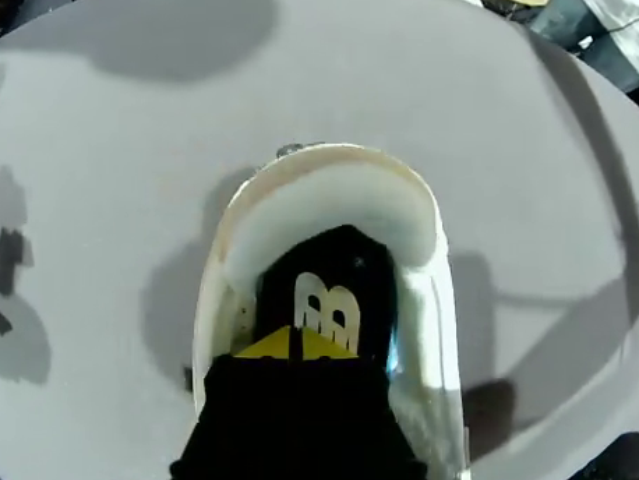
**Tell me how far into the scene pixel (523, 285) sits, measured from the camera. I need it in mm. No need to be exact.**
I'd say 183 mm.

**Tell me how far into the scene pixel (350, 50) sits, measured from the camera. I need it in mm. No need to be exact.**
I'd say 180 mm.

**Tell me how far into the scene pixel (497, 388) sits, measured from the camera. I need it in mm. No need to be exact.**
I'd say 175 mm.

**Tell me how far into the scene pixel (257, 48) sits, measured from the camera. I need it in mm. No need to be exact.**
I'd say 172 mm.

**Tell me how far into the scene pixel (81, 168) sits, measured from the camera. I need it in mm. No need to be exact.**
I'd say 150 mm.

